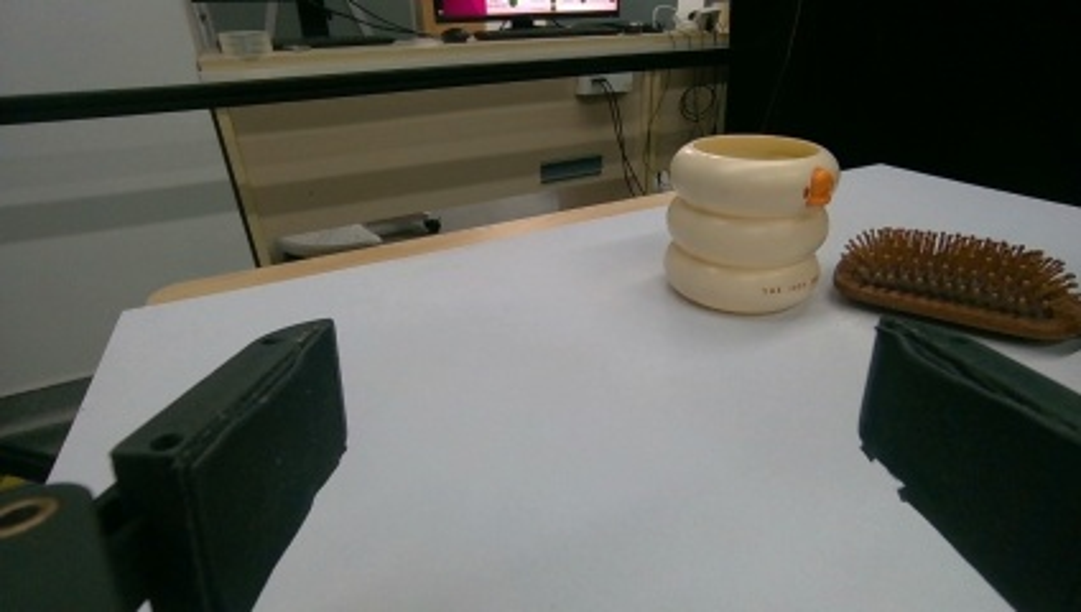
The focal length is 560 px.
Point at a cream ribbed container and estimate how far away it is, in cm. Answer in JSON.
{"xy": [753, 179], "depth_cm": 31.8}
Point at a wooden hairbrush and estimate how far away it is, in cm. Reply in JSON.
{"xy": [970, 281], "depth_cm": 33.6}
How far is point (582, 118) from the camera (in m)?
1.627
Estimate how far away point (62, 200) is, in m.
1.162
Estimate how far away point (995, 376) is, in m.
0.069
